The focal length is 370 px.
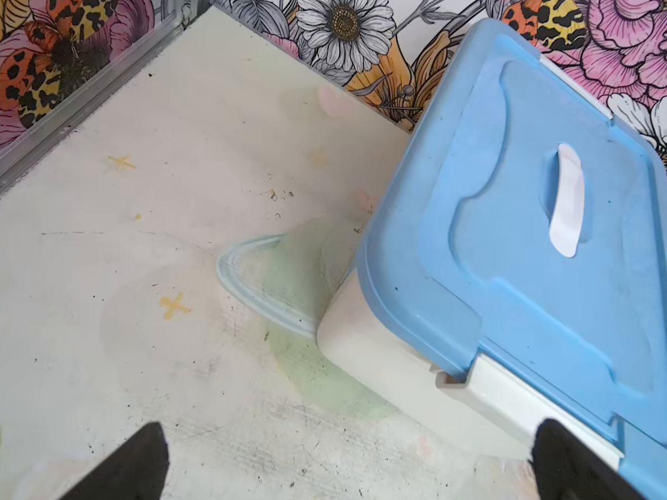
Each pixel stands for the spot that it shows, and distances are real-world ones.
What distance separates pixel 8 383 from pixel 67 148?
0.180 meters

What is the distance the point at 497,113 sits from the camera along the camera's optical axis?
0.282 meters

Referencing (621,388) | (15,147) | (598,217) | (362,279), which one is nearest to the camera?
(362,279)

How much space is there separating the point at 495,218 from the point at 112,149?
331 millimetres

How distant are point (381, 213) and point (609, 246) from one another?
0.191 metres

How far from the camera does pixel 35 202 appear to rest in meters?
0.310

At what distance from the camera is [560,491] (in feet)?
0.286

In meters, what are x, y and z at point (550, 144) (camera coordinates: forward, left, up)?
(0.293, -0.179, 0.081)

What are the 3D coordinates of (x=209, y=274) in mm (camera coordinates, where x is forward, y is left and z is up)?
(333, 107, -19)

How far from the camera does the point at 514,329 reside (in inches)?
7.84

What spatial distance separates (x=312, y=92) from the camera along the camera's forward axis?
1.536 feet

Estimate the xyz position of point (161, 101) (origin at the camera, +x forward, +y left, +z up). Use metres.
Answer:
(0.385, 0.174, 0.142)

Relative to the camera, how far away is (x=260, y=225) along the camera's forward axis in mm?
368

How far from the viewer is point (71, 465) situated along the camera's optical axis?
256 millimetres

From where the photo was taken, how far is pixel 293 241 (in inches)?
14.72

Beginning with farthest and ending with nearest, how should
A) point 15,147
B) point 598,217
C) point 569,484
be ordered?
point 15,147, point 598,217, point 569,484

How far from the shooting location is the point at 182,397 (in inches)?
11.47

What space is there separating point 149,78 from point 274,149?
14.1cm

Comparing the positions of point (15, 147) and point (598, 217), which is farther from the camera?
point (15, 147)

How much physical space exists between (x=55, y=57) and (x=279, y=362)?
13.15 inches

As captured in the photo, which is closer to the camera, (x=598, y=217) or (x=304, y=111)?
(x=598, y=217)

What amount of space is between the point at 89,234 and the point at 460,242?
0.288 m

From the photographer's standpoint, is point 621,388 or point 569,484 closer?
point 569,484
